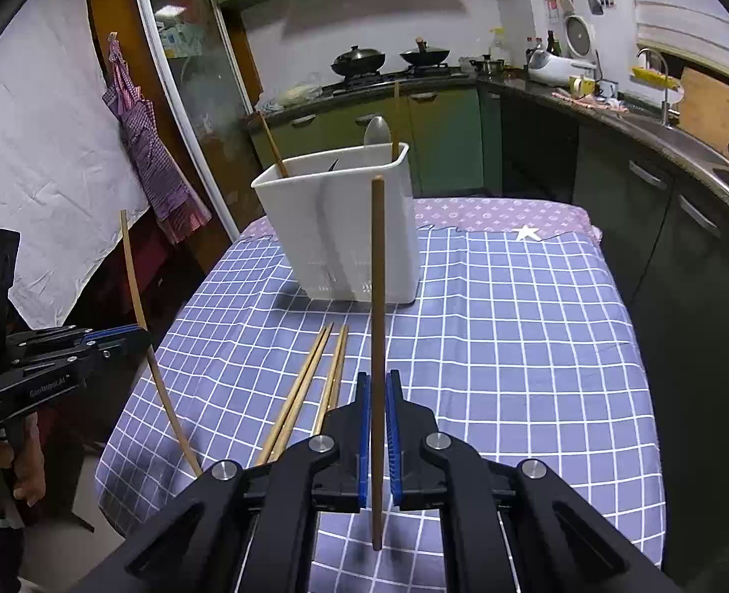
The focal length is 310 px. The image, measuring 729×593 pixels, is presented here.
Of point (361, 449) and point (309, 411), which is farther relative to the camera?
point (309, 411)

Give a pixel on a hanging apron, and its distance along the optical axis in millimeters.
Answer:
[150, 148], 882 millimeters

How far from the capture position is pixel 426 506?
0.210 feet

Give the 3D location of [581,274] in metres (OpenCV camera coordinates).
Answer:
(0.256, -0.028, 0.300)

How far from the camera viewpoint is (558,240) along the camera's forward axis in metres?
0.351

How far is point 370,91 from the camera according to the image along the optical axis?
52.83 inches

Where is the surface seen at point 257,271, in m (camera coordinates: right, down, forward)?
(-0.161, -0.038, 0.445)

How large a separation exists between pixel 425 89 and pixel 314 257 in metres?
1.502

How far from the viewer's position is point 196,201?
1.148 m

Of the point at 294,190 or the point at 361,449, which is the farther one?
the point at 294,190

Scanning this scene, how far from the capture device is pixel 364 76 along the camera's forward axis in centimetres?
147.2

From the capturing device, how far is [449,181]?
1.732m

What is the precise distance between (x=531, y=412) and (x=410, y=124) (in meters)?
1.629

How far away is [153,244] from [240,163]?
0.596 meters

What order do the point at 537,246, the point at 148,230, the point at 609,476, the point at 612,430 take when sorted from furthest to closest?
the point at 148,230, the point at 537,246, the point at 612,430, the point at 609,476

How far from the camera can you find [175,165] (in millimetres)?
1005

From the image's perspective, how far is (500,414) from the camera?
8.66 inches

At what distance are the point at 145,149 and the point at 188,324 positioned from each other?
97.8 centimetres

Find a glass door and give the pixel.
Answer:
(185, 78)
